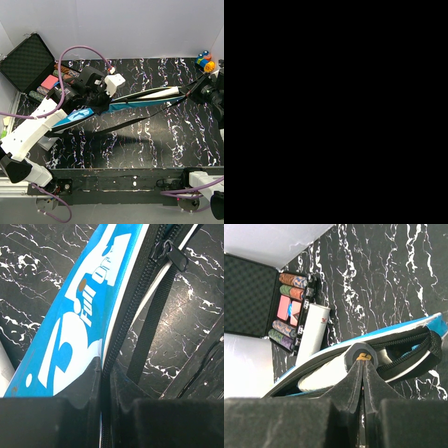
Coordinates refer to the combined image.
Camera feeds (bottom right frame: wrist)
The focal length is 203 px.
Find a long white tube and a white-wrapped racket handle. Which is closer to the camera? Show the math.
Long white tube: at (314, 332), depth: about 64.1 cm
White-wrapped racket handle: at (321, 375), depth: about 21.9 cm
Compare the depths: 21.9 < 64.1
Closer to the camera: white-wrapped racket handle
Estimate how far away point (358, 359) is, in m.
0.15
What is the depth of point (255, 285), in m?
0.80
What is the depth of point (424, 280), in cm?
46.9
